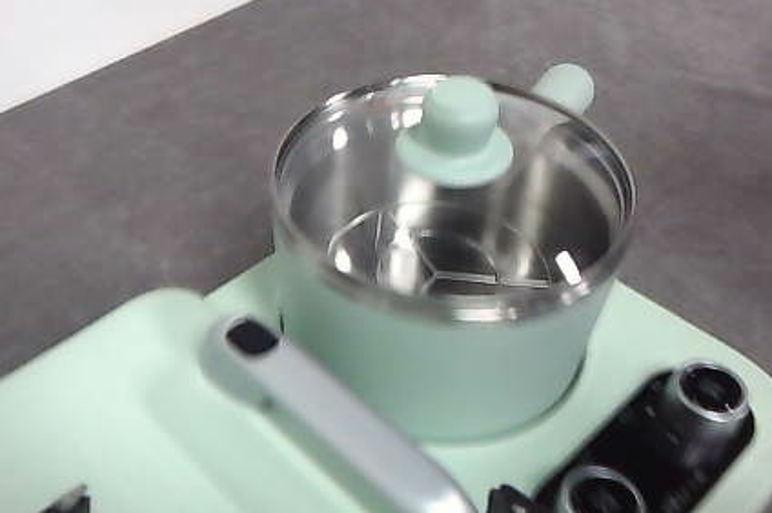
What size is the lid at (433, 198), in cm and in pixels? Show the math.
True span: about 15.4 cm
Edges: (275, 209), (633, 186)
Apparent span = sqrt((633 - 275)^2 + (209 - 186)^2) = 359 px
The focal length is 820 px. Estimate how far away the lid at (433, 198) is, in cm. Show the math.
Distance from the camera = focal length * true span / apparent span = 820 * 15.4 / 359 = 35.2 cm
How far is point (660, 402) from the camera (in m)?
0.375
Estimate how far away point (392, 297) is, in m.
0.317
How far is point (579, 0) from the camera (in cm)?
77.4
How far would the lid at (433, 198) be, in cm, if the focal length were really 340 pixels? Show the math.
Distance from the camera = focal length * true span / apparent span = 340 * 15.4 / 359 = 14.6 cm
